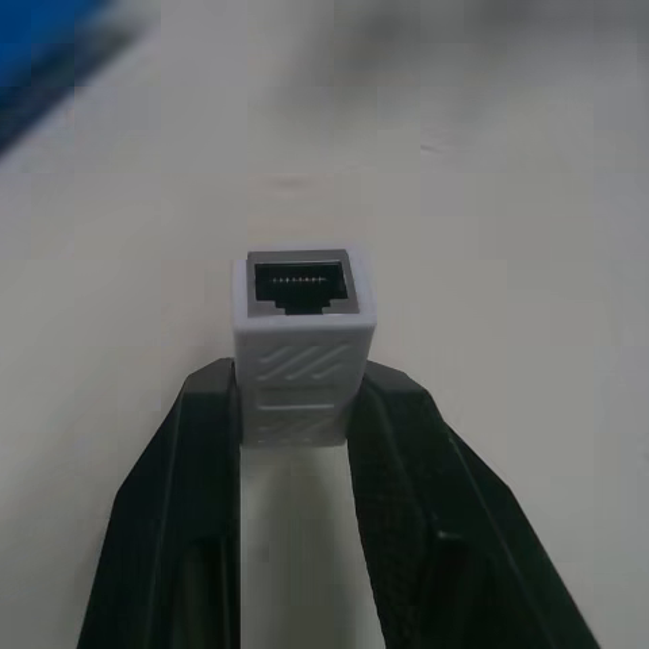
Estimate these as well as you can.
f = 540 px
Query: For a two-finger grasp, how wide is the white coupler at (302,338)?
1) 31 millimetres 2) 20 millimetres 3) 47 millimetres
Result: 2
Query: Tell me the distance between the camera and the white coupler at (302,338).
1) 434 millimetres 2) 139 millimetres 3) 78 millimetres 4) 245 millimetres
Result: 3
